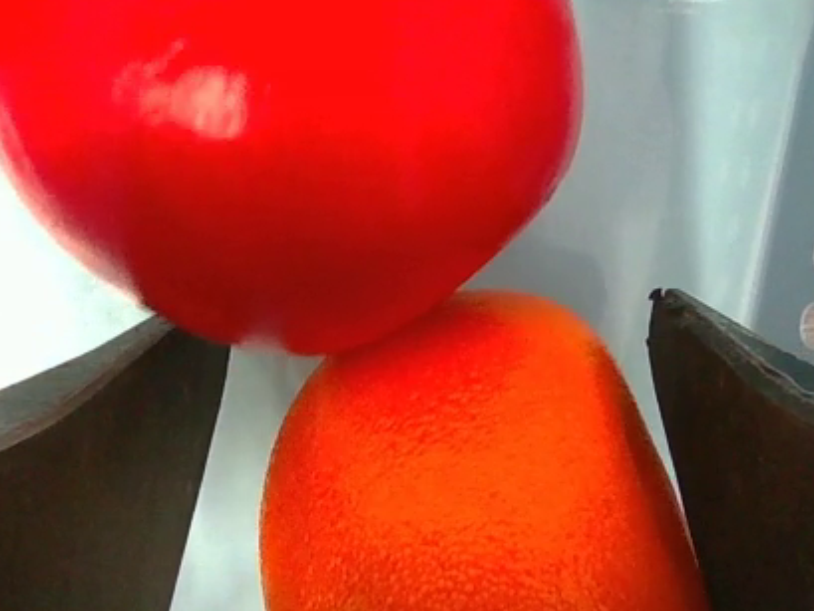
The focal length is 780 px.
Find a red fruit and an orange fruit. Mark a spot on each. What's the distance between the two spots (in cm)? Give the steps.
Red fruit: pixel (277, 30), depth ≈ 7.9 cm
Orange fruit: pixel (476, 510), depth ≈ 9.3 cm
Gap across the image ≈ 5.8 cm
Depth gap = 9.3 - 7.9 = 1.4 cm
Straight-line distance = √(gap across the image² + depth gap²) = √(5.8² + 1.4²) = 6.0 cm
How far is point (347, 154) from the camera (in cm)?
8.3
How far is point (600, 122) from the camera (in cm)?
16.5
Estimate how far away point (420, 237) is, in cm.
8.7
